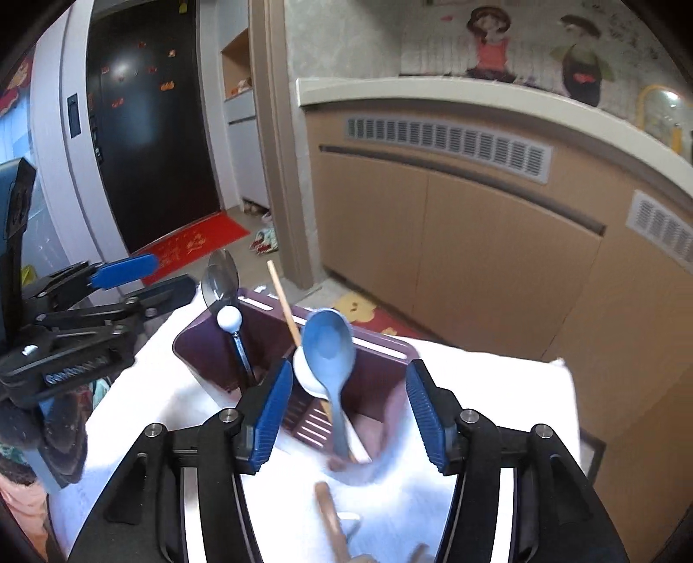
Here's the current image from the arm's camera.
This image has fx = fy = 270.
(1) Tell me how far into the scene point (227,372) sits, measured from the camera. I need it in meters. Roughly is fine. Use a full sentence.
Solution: Point (227,372) appears at a camera distance of 0.26 m.
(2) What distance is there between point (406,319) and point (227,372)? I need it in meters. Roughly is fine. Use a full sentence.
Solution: A string stretched from point (406,319) to point (227,372) would measure 0.84 m.
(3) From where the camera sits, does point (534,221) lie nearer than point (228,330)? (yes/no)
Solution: no
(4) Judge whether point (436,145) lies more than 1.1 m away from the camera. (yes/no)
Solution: no
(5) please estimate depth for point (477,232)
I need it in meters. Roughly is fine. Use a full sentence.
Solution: Measured from the camera, point (477,232) is 0.58 m away.
